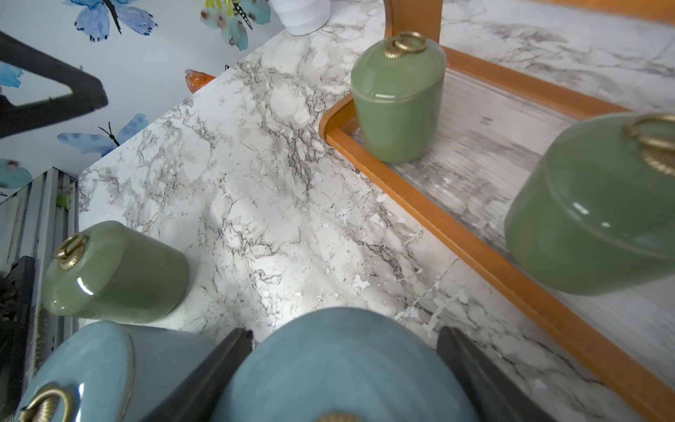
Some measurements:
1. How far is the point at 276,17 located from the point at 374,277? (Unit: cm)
They're about 57.7 cm apart.
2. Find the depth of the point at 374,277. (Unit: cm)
About 20.7 cm from the camera.
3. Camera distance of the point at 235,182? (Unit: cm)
Roughly 30.9 cm.
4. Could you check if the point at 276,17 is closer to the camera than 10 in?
no
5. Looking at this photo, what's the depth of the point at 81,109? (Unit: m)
The camera is 0.144 m from the point at 81,109.
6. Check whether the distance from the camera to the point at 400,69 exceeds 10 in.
no
